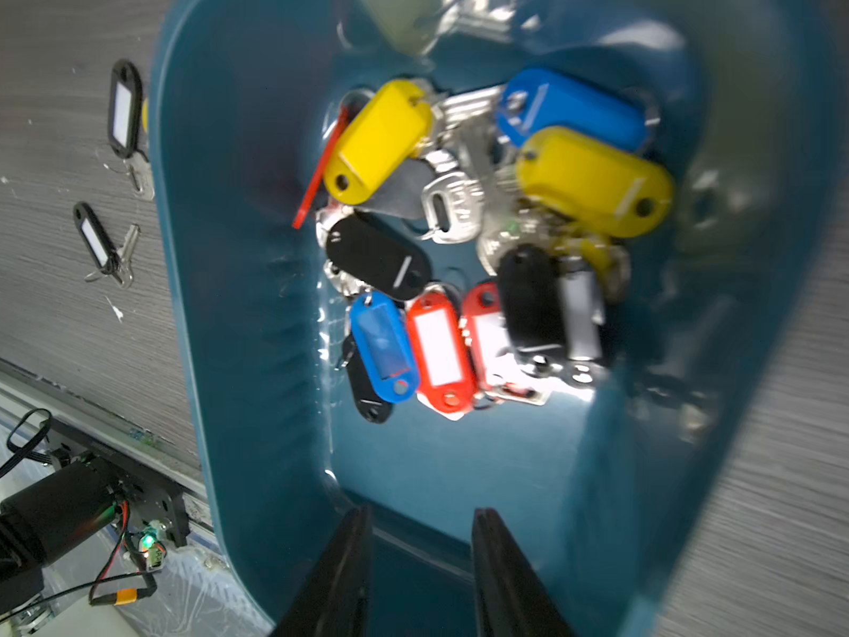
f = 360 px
Q1. After turning this image 90 degrees to the left, is the yellow key near [582, 178] in the top or bottom half? Format: JSON
A1. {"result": "top"}

Q2. Suppose the blue-tagged key near [544, 100] gets packed so it sits right over the black-tagged key near [367, 250]. In the photo, does the blue-tagged key near [544, 100] move right or left? Format: JSON
A2. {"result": "left"}

Q3. Asked which side of the yellow key near [582, 178] the black-tagged key near [367, 250] is on, which answer would be a lie, right or left? Format: JSON
A3. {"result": "right"}

